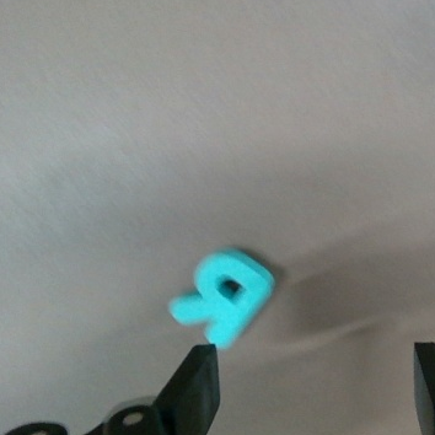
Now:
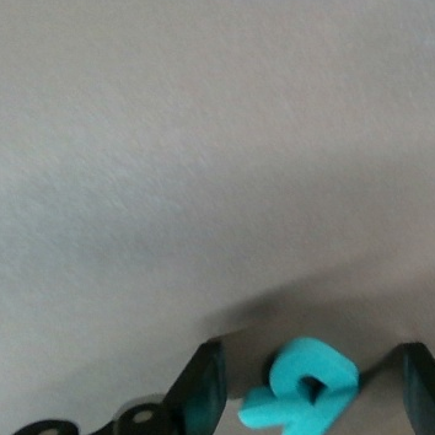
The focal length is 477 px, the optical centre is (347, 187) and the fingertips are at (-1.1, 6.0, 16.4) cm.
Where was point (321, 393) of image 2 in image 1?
[239, 293]
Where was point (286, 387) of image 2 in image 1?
[209, 287]
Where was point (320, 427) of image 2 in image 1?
[239, 322]
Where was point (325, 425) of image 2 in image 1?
[244, 321]
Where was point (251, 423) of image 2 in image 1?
[181, 319]
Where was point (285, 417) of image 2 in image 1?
[211, 314]
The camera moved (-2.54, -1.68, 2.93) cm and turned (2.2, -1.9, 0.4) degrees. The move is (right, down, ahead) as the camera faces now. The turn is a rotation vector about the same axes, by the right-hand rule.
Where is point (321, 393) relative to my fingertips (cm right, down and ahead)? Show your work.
In image 1: (239, 293)
Lens distortion: small
Corrected for the turn = (239, 293) rotated by (-2.2, 1.9, -0.4) degrees = (255, 312)
Shift in y = 312 - 393 = -81 px
Pixels from centre = 312 - 187 = 125 px
Depth = (focal length * move down - pixels from centre * move ahead) / shift = (477 * (-1.68) - 125 * 2.93) / (-81) = (-801.36 - 366.25) / (-81) = -1167.61 / (-81) = 14.4 cm
Right of the camera = (x - centre x) * depth / focal length = (321 - 347) * 14.4 / 477 = -0.8 cm
Down from the camera = (y - centre y) * depth / focal length = (393 - 187) * 14.4 / 477 = 6.2 cm
From the fingertips = (right, down, depth) - fingertips = (-0.8, 6.2, 14.4) - (-1.1, 6.0, 16.4) = (0.3, 0.2, -2.0) cm
Between the fingers? yes
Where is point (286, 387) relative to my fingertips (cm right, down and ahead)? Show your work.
In image 1: (209, 287)
Lens distortion: small
Corrected for the turn = (209, 287) rotated by (-2.2, 1.9, -0.4) degrees = (226, 306)
Shift in y = 306 - 387 = -81 px
Pixels from centre = 306 - 187 = 119 px
Depth = (focal length * move down - pixels from centre * move ahead) / shift = (477 * (-1.68) - 119 * 2.93) / (-81) = (-801.36 - 348.67) / (-81) = -1150.03 / (-81) = 14.2 cm
Right of the camera = (x - centre x) * depth / focal length = (286 - 347) * 14.2 / 477 = -1.8 cm
Down from the camera = (y - centre y) * depth / focal length = (387 - 187) * 14.2 / 477 = 6.0 cm
From the fingertips = (right, down, depth) - fingertips = (-1.8, 6.0, 14.2) - (-1.1, 6.0, 16.4) = (-0.7, 0.0, -2.2) cm
Between the fingers? yes
